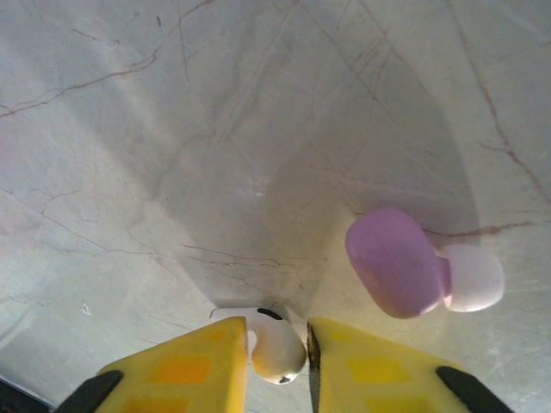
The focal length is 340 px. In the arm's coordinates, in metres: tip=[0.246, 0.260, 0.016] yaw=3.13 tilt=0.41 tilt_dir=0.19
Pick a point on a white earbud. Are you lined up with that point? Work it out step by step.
White earbud: pixel (277, 348)
Going straight down, the gripper lands at: (276, 335)
Offset right in the picture ≈ 0.001 m
Offset up in the picture ≈ -0.002 m
Picture right, in the arm's axes = (cos(yaw), sin(yaw)) = (cos(3.13), sin(3.13)) = (-1.000, 0.012)
Picture up, in the arm's axes = (-sin(yaw), cos(yaw)) = (-0.012, -1.000)
Move = offset right × picture right + offset up × picture up = 0.001 × (-1.000, 0.012) + (-0.002) × (-0.012, -1.000) = (-0.001, 0.002) m
Goal = tip + move = (0.246, 0.260) + (-0.001, 0.002) = (0.245, 0.262) m
Distance to move = √((-0.001)² + 0.002²) = 0.002 m
Lined up (within 0.02 m)? 0.002 < 0.02, so yes
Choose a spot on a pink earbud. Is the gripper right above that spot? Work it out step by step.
Pink earbud: pixel (397, 271)
Going straight down, the gripper lands at: (276, 335)
Offset right in the picture ≈ 0.027 m
Offset up in the picture ≈ 0.038 m
Picture right, in the arm's axes = (cos(yaw), sin(yaw)) = (cos(3.13), sin(3.13)) = (-1.000, 0.012)
Picture up, in the arm's axes = (-sin(yaw), cos(yaw)) = (-0.012, -1.000)
Move = offset right × picture right + offset up × picture up = 0.027 × (-1.000, 0.012) + 0.038 × (-0.012, -1.000) = (-0.027, -0.038) m
Goal = tip + move = (0.246, 0.260) + (-0.027, -0.038) = (0.219, 0.222) m
Distance to move = √((-0.027)² + (-0.038)²) = 0.047 m
Lined up (within 0.02 m)? 0.047 ≥ 0.02, so no
